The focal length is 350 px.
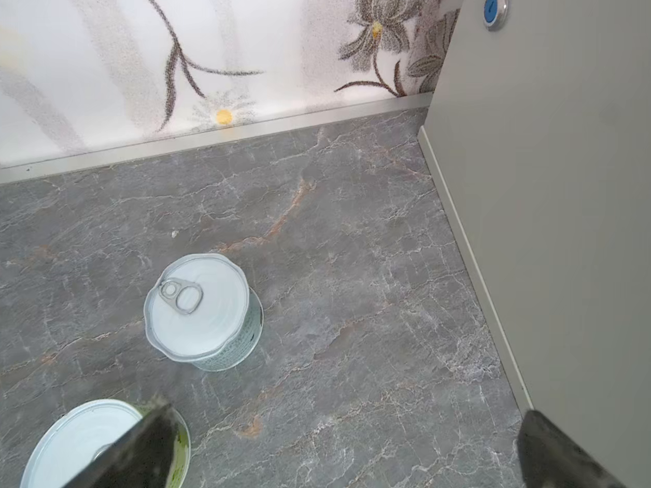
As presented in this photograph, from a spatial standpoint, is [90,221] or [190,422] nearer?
[190,422]

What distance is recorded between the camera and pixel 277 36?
353 millimetres

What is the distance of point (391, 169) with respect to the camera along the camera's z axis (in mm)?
379

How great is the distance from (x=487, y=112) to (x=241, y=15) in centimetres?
24.4

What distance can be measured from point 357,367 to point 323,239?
11.7cm

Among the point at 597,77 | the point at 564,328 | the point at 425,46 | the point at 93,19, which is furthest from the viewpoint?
the point at 425,46

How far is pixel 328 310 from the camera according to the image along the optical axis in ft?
1.051

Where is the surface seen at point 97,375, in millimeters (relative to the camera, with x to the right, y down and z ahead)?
(-187, 101, 304)

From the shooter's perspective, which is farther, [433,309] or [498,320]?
[433,309]

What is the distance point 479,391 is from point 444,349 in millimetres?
41

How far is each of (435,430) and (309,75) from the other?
362mm

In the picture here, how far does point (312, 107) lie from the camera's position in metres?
0.438

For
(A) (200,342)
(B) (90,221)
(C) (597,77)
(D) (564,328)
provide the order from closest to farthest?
(C) (597,77) → (D) (564,328) → (A) (200,342) → (B) (90,221)

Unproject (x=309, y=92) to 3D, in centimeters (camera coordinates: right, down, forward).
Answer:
(-1.8, -17.5, 41.9)

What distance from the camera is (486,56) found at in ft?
0.796

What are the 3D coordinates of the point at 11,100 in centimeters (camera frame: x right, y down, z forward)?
(-30.3, -13.1, 34.7)

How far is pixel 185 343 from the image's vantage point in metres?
0.255

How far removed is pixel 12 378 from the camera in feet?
0.999

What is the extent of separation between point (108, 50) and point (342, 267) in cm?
29.0

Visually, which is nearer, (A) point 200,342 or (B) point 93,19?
(A) point 200,342

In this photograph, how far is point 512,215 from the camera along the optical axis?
0.248 m

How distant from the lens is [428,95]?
1.468 feet

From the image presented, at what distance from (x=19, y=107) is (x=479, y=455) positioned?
1.692 ft
